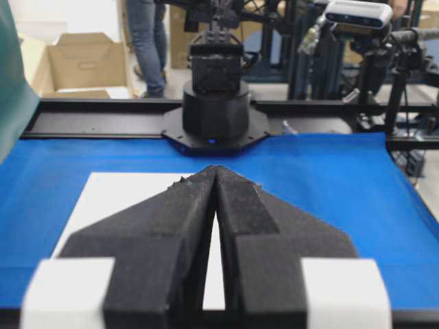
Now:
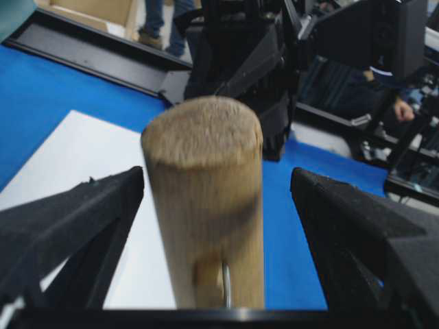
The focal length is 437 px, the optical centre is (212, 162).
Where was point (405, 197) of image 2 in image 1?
[411, 150]
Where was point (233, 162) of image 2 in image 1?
moved
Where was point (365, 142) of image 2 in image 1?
[362, 114]
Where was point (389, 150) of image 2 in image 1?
[385, 113]
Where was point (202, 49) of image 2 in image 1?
moved
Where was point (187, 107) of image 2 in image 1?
moved
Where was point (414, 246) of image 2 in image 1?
on the gripper
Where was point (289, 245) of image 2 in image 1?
hidden
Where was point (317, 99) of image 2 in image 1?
[320, 90]
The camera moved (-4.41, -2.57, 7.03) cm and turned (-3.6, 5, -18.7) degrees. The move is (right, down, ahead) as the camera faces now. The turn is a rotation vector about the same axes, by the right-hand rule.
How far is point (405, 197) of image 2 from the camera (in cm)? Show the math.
In image 1: (411, 150)
Lens distortion: small
Without the rotation = (411, 150) rotated by (3.6, -5, 18.7) degrees = (365, 180)
Parallax in x = 365 − 405 = -40 px
Pixels from centre = 365 − 212 = 153 px
Depth = (focal length × move right − pixels from centre × move ahead) / parallax = (437 × (-4.41) − 153 × 7.03) / (-40) = (-1927.17 − 1075.59) / (-40) = -3002.76 / (-40) = 75.1 cm
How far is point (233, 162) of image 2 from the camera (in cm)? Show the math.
In image 1: it moved, so can't triangulate
Depth by eye ≈ 12.8 cm
